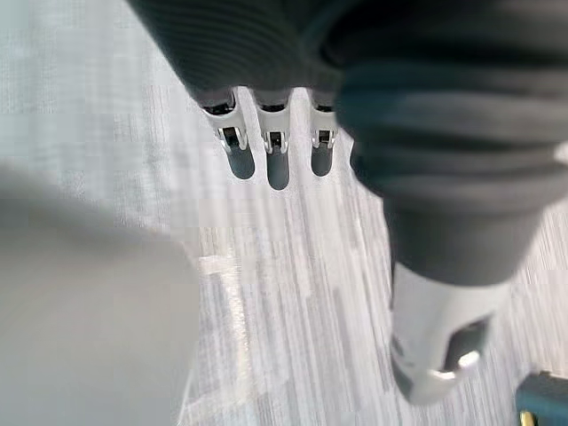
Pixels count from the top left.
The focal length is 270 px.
Depth reading at the spot at pixel (267, 49) (cm)? Number only.
5.2
Need depth of the spot at pixel (154, 206) from the camera. I need it in cm. Number only.
47.3
Give the 3D distance separating the spot at pixel (370, 324) and the spot at pixel (195, 243). I need it in cm. Number only.
55.6
i need the depth for the spot at pixel (257, 224)
I need it in cm. Number only.
60.5
Roughly how far is the spot at pixel (506, 145) from the spot at pixel (267, 49) in the actual scene (cm)? Number only.
4.7
Give me the direct distance from the spot at pixel (486, 233) to the spot at pixel (257, 224). I need it in cm. Number only.
56.3
